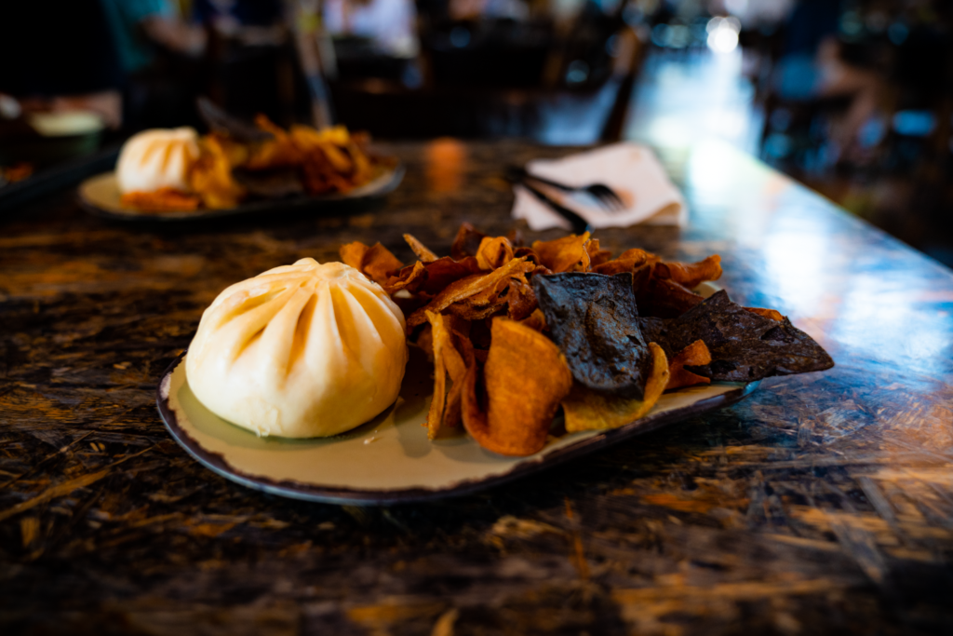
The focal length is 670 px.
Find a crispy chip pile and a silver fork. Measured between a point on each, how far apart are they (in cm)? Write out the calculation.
Crispy chip pile: at (552, 331), depth ≈ 26.2 cm
Silver fork: at (591, 189), depth ≈ 63.2 cm
Offset across the image ≈ 15.0 cm
Depth offset = 63.2 − 26.2 = 37.0 cm
Distance = √(offset across the image² + depth offset²) = √(15.0² + 37.0²) = 39.9 cm
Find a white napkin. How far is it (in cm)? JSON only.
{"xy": [611, 172], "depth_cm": 70.6}
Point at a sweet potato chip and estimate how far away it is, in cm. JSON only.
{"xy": [516, 391], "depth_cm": 25.9}
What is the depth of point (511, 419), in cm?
25.3
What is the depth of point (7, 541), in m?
0.234
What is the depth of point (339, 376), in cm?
26.1
